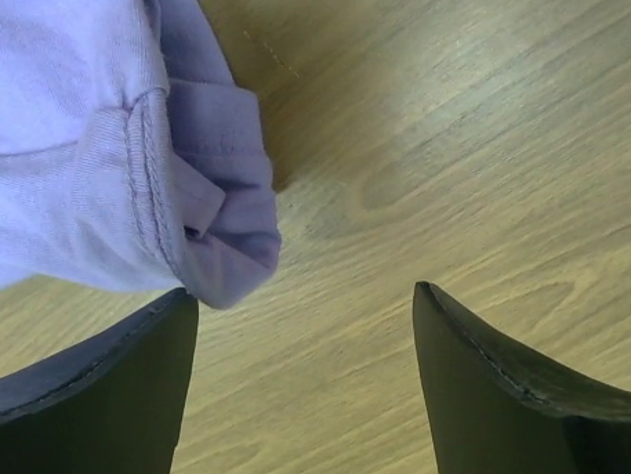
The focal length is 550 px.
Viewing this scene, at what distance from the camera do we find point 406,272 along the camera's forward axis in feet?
0.681

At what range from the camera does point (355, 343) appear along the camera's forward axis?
8.76 inches

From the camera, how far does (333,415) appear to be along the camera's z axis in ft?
0.788

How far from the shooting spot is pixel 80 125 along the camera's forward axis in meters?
0.150

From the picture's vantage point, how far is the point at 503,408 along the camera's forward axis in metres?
0.077

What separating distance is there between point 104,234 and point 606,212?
17.1 cm

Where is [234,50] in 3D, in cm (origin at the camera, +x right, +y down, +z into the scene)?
(-2.5, -5.8, 17.0)

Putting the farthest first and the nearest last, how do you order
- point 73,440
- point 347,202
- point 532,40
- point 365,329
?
point 365,329 → point 347,202 → point 532,40 → point 73,440

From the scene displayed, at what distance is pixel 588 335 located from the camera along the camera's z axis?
222 millimetres

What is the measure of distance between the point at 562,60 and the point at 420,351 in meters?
0.105

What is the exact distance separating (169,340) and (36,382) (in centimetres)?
3.8

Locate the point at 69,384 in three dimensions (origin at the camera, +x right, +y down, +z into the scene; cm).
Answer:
(-3.7, 2.2, 8.3)

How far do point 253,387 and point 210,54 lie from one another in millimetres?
138

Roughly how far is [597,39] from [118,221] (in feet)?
0.506

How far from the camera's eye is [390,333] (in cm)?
22.0

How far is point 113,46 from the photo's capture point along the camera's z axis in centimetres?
13.6

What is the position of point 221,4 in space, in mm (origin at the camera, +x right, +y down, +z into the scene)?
(-28, -70, 164)

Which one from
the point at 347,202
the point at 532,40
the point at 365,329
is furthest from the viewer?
the point at 365,329

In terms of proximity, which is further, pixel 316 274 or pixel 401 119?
pixel 316 274

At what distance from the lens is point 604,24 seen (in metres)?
0.167

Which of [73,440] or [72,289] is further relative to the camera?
[72,289]

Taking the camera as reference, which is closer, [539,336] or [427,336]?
[427,336]
